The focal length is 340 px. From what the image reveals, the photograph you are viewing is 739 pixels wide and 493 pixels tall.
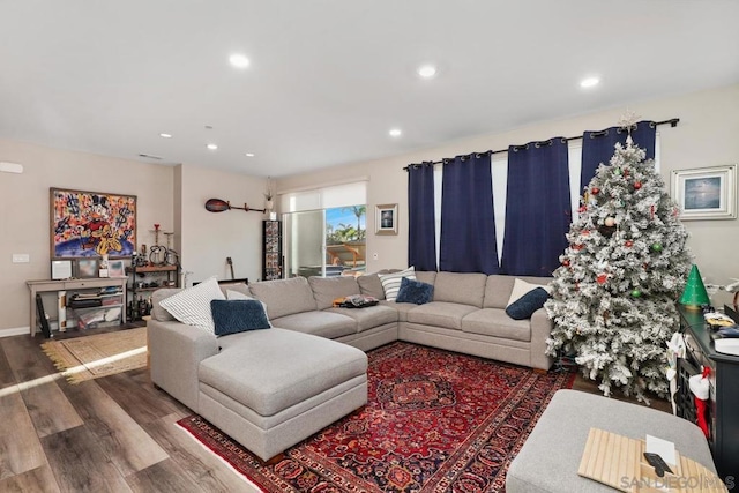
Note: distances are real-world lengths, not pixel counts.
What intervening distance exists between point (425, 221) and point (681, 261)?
283 centimetres

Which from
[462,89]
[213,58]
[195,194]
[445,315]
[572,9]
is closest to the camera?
[572,9]

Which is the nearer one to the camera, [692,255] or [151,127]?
[692,255]

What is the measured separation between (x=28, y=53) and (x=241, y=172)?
418 centimetres

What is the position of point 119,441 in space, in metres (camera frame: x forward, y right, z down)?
(2.13, -1.55, 1.21)

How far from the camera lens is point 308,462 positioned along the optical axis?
195cm

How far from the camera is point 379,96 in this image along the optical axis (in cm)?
327

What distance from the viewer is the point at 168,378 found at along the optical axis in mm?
2668

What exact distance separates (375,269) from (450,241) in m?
1.45

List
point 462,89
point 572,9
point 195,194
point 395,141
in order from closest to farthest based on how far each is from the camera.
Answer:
point 572,9 < point 462,89 < point 395,141 < point 195,194

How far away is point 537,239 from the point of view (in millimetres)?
4027

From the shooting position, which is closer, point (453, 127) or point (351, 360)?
point (351, 360)

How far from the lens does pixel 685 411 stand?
2.10 metres

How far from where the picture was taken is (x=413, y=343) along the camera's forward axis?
416cm

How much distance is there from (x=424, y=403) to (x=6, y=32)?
3861 millimetres

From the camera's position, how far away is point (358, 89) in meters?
3.12

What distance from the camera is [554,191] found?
3891mm

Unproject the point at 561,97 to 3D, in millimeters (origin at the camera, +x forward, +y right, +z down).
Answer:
(3291, 1837, -1423)

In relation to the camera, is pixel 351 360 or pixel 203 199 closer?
pixel 351 360

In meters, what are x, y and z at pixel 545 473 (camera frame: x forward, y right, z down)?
(1.18, 0.61, 0.78)

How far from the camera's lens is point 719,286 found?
2754 millimetres

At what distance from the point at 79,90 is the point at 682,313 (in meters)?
5.21

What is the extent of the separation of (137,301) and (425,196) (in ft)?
16.2
